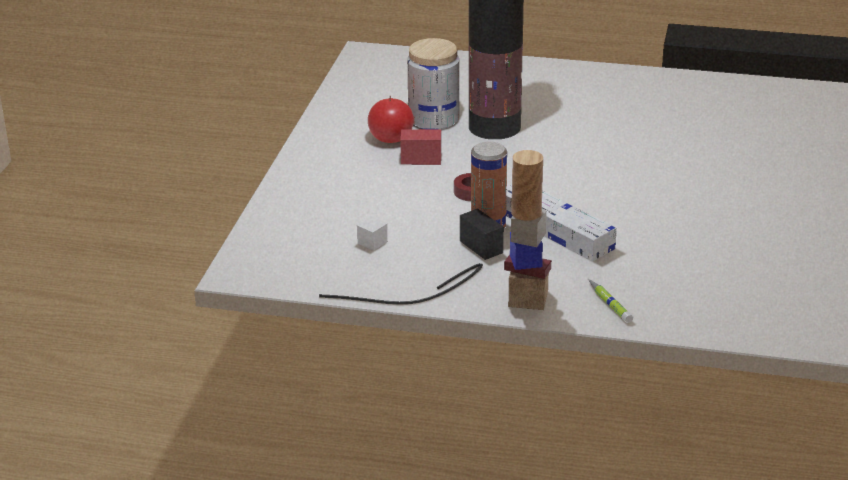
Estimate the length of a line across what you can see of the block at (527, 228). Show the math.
Actual size ≈ 4.6 cm
Endpoints: (511, 228), (545, 228)
Apparent size = 545 − 511 = 34 px
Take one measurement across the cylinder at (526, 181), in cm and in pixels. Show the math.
Actual size ≈ 9.5 cm
Endpoints: (526, 220), (527, 150)
Apparent size = √((527 − 526)² + (220 − 150)²) = 70 px
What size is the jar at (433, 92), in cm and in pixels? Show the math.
Actual size ≈ 15.0 cm
Endpoints: (433, 38), (433, 129)
Apparent size = 129 − 38 = 91 px
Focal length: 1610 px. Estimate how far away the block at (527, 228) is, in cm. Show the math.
Depth = focal length × actual size / apparent size = 1610 × 4.6 / 34 = 217.8 cm
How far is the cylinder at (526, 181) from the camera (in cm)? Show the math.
Depth = focal length × actual size / apparent size = 1610 × 9.5 / 70 = 218.5 cm
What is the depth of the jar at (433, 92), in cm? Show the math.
Depth = focal length × actual size / apparent size = 1610 × 15.0 / 91 = 265.4 cm
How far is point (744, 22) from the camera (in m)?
4.486
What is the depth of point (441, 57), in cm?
262.3
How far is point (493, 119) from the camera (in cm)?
264.2
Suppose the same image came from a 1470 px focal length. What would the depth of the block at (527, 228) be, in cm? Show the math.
Depth = focal length × actual size / apparent size = 1470 × 4.6 / 34 = 198.9 cm
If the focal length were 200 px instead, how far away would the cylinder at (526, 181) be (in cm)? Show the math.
Depth = focal length × actual size / apparent size = 200 × 9.5 / 70 = 27.1 cm
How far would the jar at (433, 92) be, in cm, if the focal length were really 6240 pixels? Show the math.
Depth = focal length × actual size / apparent size = 6240 × 15.0 / 91 = 1028.6 cm
